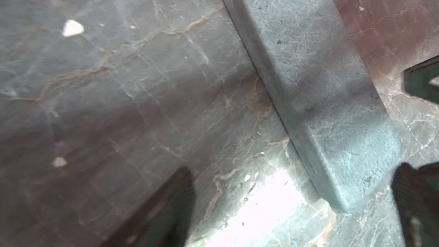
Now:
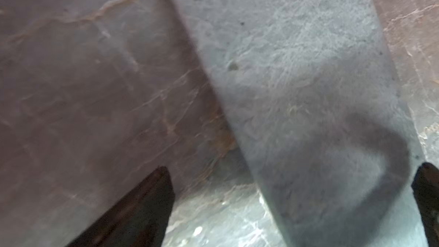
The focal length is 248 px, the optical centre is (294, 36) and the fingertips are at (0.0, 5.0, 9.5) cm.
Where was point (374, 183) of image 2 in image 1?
[357, 112]
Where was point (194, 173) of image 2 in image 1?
[243, 133]
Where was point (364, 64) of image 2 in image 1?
[341, 44]
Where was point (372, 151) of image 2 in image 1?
[353, 92]
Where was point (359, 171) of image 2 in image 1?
[348, 104]
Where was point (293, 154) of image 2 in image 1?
[312, 90]
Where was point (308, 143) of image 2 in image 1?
[319, 85]
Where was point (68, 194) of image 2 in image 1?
[164, 147]
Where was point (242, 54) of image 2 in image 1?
[282, 36]
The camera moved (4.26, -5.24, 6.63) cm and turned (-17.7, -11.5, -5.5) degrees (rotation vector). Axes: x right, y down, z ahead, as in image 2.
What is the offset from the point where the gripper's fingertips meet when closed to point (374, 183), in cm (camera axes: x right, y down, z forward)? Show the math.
Same point in image 1: (357, 112)
Lens distortion: small
Without the rotation = (357, 112) rotated by (17.7, 11.5, 5.5) degrees = (405, 44)
Disparity in y = 44 - 183 = -139 px
Pixels from centre = 44 - 36 = 8 px
Depth = (focal length * move down - pixels from centre * move ahead) / disparity = (248 * (-5.24) - 8 * 6.63) / (-139) = (-1299.52 - 53.04) / (-139) = -1352.56 / (-139) = 9.7 cm
Right of the camera ≈ 3.1 cm
Down from the camera ≈ 5.4 cm
Offset = (right, down, depth) - fingertips = (3.1, 5.4, 9.7) - (0.0, 5.0, 9.5) = (3.1, 0.4, 0.2) cm
Between the fingers? maybe
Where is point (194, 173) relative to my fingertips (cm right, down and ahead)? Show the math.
Same point in image 1: (243, 133)
Lens distortion: small
Without the rotation = (243, 133) rotated by (17.7, 11.5, 5.5) degrees = (291, 48)
Disparity in y = 48 - 173 = -125 px
Pixels from centre = 48 - 36 = 12 px
Depth = (focal length * move down - pixels from centre * move ahead) / disparity = (248 * (-5.24) - 12 * 6.63) / (-125) = (-1299.52 - 79.56) / (-125) = -1379.08 / (-125) = 11.0 cm
Right of the camera ≈ -4.4 cm
Down from the camera ≈ 5.7 cm
Offset = (right, down, depth) - fingertips = (-4.4, 5.7, 11.0) - (0.0, 5.0, 9.5) = (-4.4, 0.7, 1.5) cm
Between the fingers? maybe
